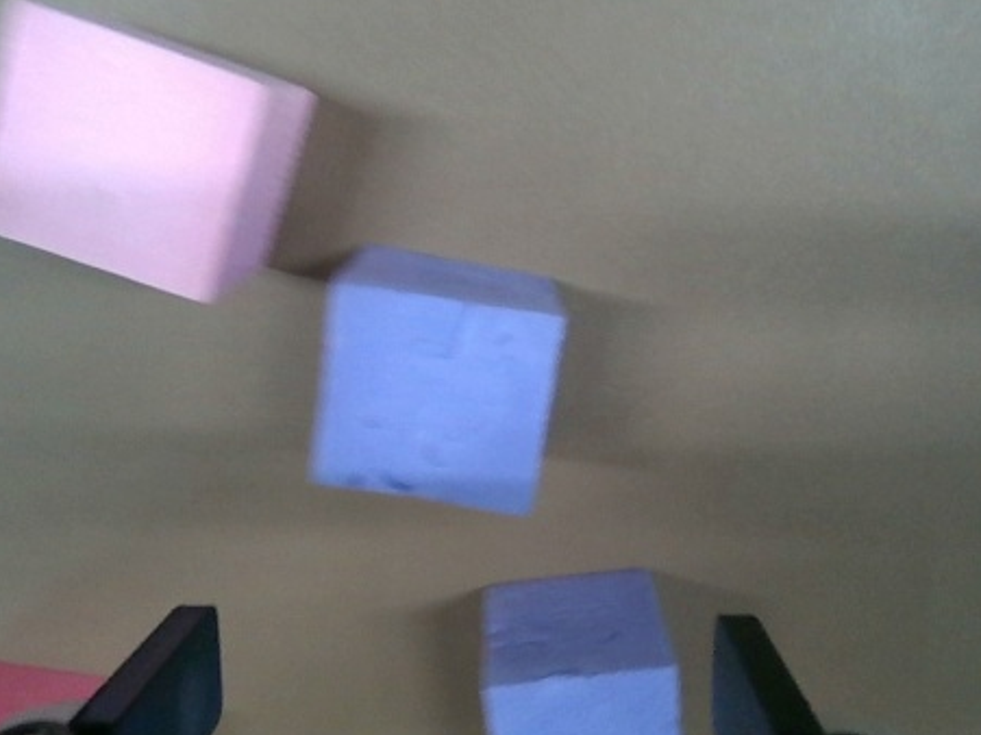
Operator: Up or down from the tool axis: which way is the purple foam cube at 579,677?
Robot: down
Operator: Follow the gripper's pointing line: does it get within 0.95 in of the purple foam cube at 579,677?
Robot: no
